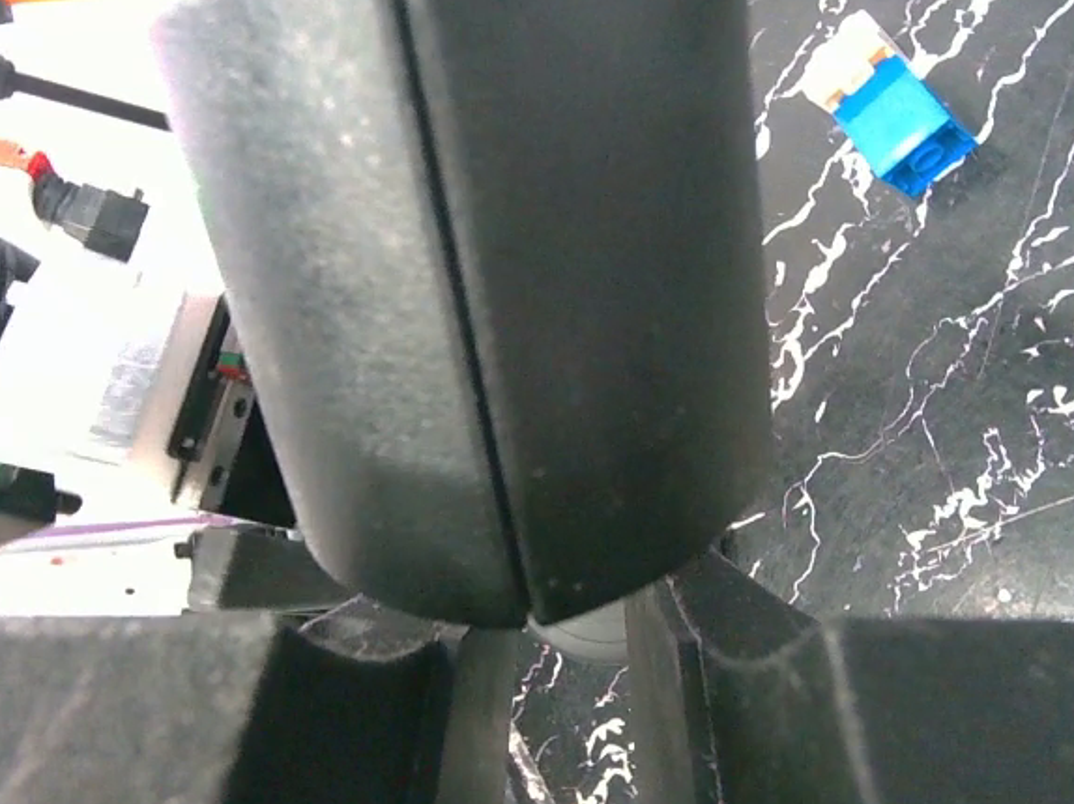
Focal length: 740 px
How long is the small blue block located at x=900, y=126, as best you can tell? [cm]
The longest visible dimension of the small blue block located at x=900, y=126 is 4.7 cm.

